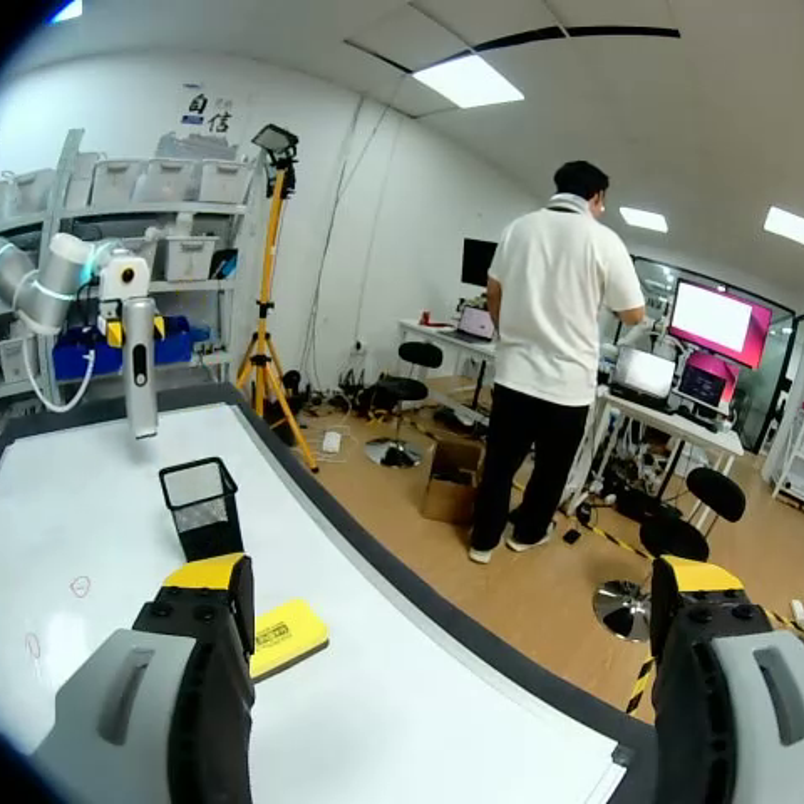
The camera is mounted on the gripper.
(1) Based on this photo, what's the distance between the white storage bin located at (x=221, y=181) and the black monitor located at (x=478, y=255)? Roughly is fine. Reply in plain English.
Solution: Roughly 183 centimetres in a straight line.
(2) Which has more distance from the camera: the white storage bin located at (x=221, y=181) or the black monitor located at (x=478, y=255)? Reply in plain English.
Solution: The black monitor is further.
